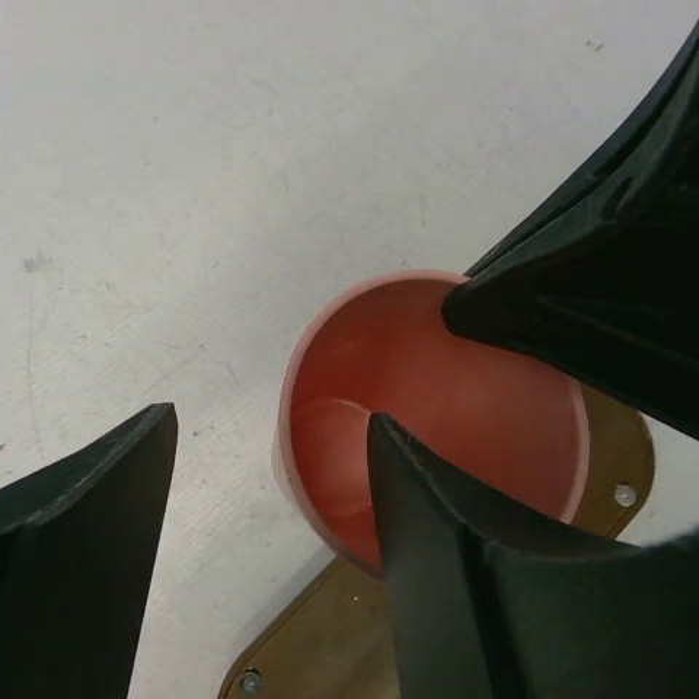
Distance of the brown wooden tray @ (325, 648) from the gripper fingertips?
approximately 21 centimetres
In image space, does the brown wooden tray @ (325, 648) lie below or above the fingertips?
below
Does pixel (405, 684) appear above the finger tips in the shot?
no
